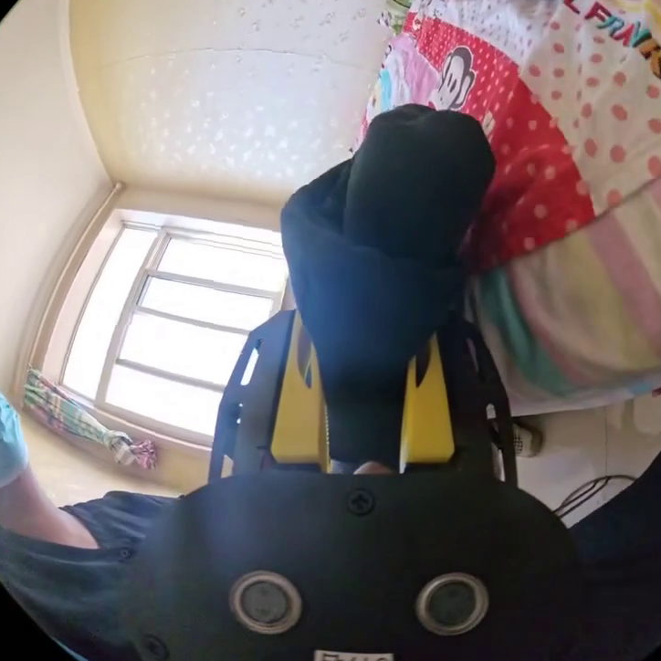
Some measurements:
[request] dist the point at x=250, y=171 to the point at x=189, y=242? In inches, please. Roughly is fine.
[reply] 46 inches
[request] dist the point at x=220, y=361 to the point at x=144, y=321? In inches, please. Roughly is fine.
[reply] 40 inches
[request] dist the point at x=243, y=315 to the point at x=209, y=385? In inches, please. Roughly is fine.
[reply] 32 inches
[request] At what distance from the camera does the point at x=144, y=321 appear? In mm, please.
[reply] 2454 millimeters
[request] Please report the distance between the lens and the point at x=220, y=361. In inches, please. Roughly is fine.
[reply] 98 inches
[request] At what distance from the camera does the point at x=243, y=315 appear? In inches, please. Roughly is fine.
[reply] 106 inches
